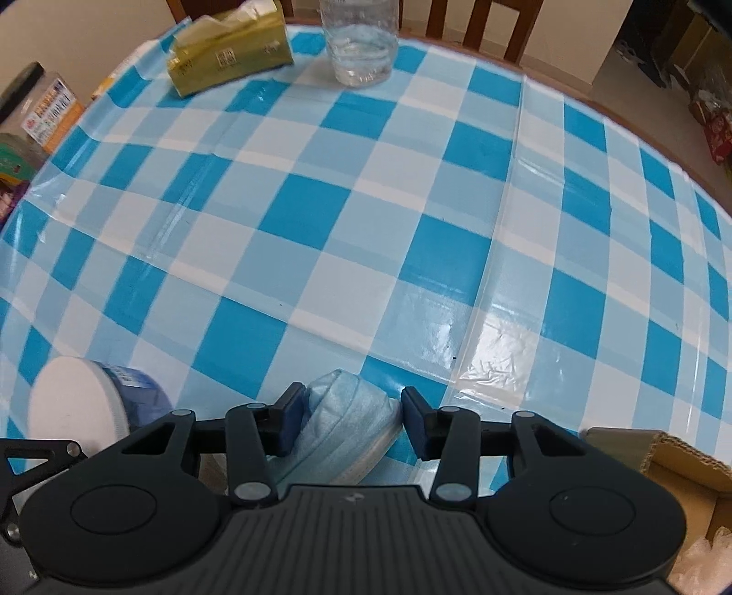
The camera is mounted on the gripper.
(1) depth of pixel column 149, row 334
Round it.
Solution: About 23 cm from the camera.
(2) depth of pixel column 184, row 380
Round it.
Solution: About 22 cm from the camera.
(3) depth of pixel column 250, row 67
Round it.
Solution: About 28 cm from the camera.
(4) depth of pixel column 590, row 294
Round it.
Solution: About 22 cm from the camera.
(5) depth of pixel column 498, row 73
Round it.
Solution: About 29 cm from the camera.
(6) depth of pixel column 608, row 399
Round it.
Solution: About 20 cm from the camera.
